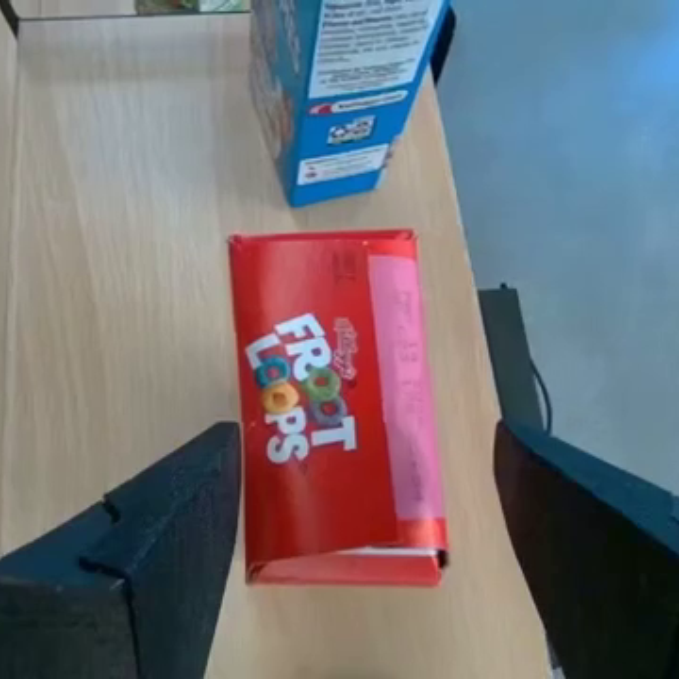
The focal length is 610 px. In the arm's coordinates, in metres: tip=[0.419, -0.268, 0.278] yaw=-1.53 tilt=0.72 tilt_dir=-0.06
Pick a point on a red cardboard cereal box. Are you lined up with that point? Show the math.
Red cardboard cereal box: pixel (340, 455)
Spot straight below the gripper: (369, 450)
Error right in the picture ≈ -0.006 m
Error up in the picture ≈ -0.002 m
Picture right, in the arm's axes = (cos(yaw), sin(yaw)) = (cos(-1.53), sin(-1.53)) = (0.041, -0.999)
Picture up, in the arm's axes = (-sin(yaw), cos(yaw)) = (0.999, 0.041)
Move = error right × picture right + error up × picture up = -0.006 × (0.041, -0.999) + (-0.002) × (0.999, 0.041) = (-0.002, 0.006) m
Goal = tip + move = (0.419, -0.268) + (-0.002, 0.006) = (0.417, -0.262) m
Distance to move = √((-0.002)² + 0.006²) = 0.006 m
Lined up (within 0.02 m)? 0.006 < 0.02, so yes
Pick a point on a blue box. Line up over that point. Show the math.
Blue box: pixel (340, 49)
Spot straight below the gripper: (369, 450)
Error right in the picture ≈ -0.001 m
Error up in the picture ≈ 0.122 m
Picture right, in the arm's axes = (cos(yaw), sin(yaw)) = (cos(-1.53), sin(-1.53)) = (0.041, -0.999)
Picture up, in the arm's axes = (-sin(yaw), cos(yaw)) = (0.999, 0.041)
Move = error right × picture right + error up × picture up = -0.001 × (0.041, -0.999) + 0.122 × (0.999, 0.041) = (0.122, 0.006) m
Goal = tip + move = (0.419, -0.268) + (0.122, 0.006) = (0.541, -0.262) m
Distance to move = √(0.122² + 0.006²) = 0.122 m
Lined up to begin with (within 0.02 m)? 0.122 ≥ 0.02, so no
